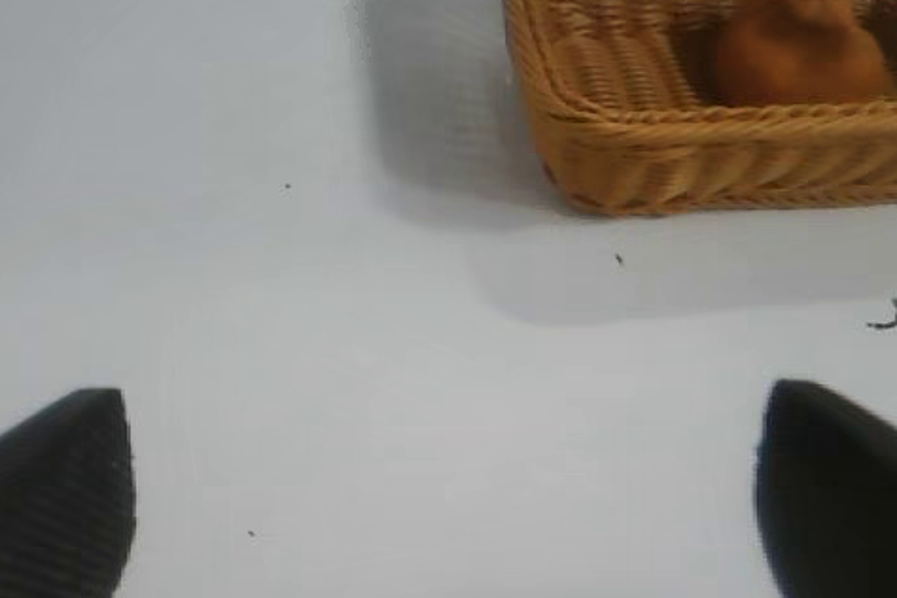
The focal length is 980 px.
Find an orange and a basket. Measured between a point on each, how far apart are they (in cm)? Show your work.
Orange: at (801, 44), depth ≈ 47.8 cm
Basket: at (731, 161), depth ≈ 43.1 cm
Offset in the image plane ≈ 7.7 cm
Depth offset = 47.8 - 43.1 = 4.7 cm
Total distance = sqrt(offset in the image plane^2 + depth offset^2) = sqrt(7.7^2 + 4.7^2) = 9.0 cm
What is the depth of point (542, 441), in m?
0.40
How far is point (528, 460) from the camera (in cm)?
39.7
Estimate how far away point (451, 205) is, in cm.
48.2
